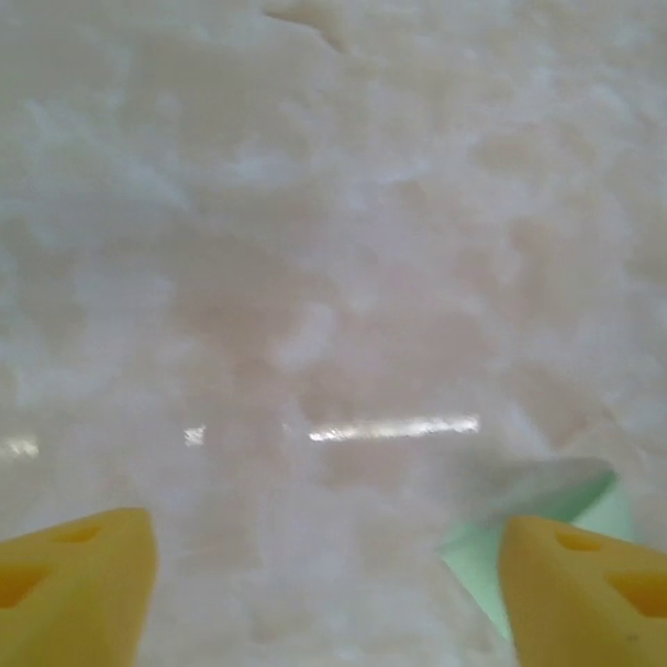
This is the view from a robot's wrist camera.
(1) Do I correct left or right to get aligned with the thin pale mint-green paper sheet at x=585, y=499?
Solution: right
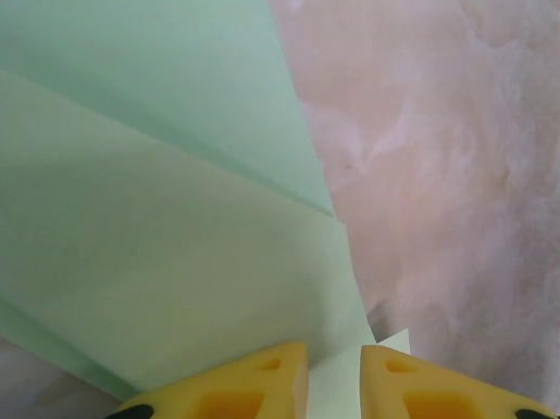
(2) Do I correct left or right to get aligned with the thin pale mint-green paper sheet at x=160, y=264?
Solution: left
